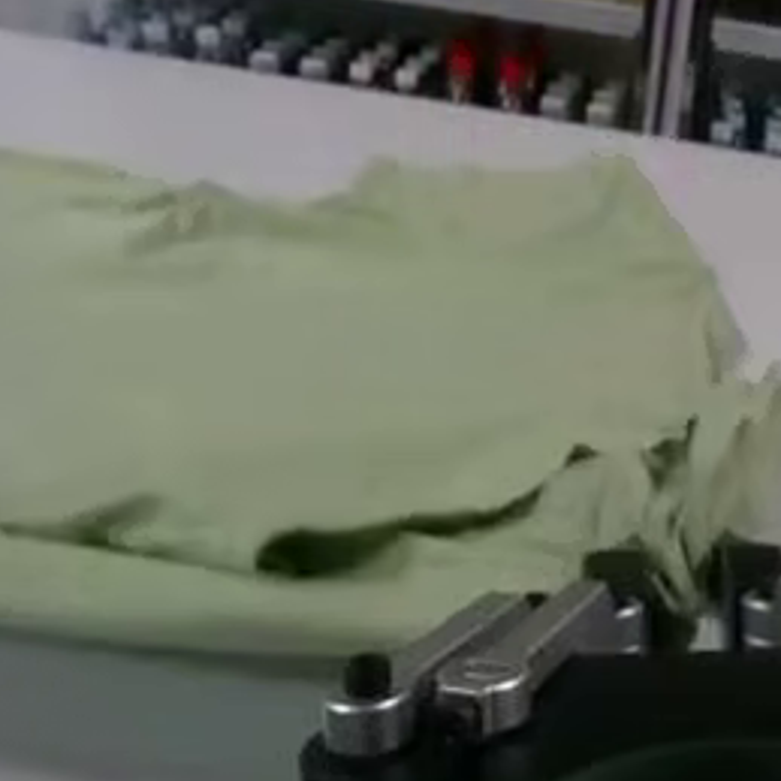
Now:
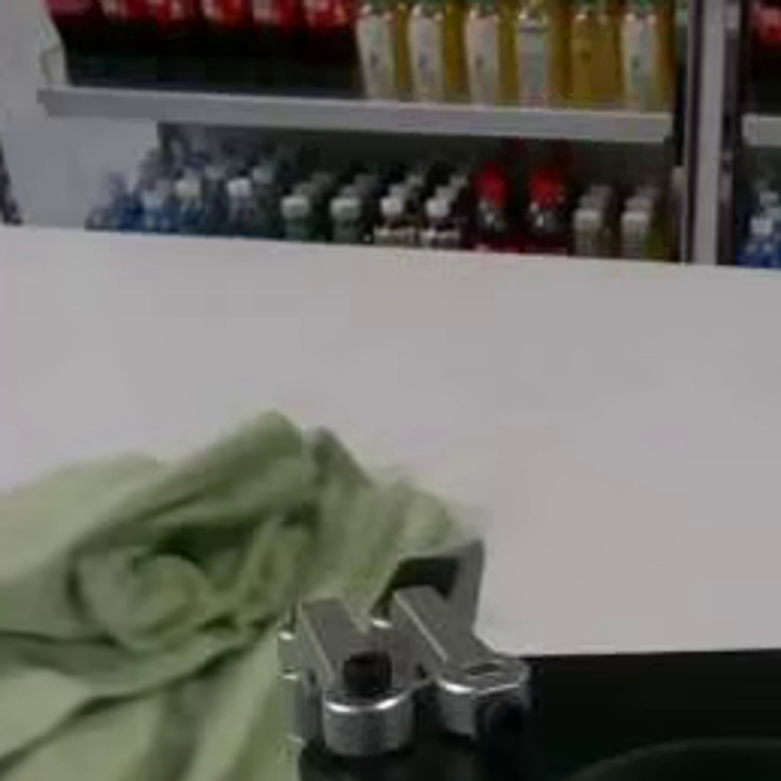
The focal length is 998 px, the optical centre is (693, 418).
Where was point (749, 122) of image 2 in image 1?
[719, 25]
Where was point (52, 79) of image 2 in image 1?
out of view
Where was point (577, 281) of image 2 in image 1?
[518, 134]
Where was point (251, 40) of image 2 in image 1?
out of view
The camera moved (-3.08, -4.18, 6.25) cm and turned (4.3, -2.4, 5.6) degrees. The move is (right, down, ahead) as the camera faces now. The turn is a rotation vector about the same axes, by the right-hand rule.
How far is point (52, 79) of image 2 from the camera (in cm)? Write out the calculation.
Same point in image 1: out of view, so can't triangulate
Depth by eye ≈ 137.9 cm
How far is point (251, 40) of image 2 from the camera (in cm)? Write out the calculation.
Same point in image 1: out of view, so can't triangulate
Depth by eye ≈ 135.8 cm
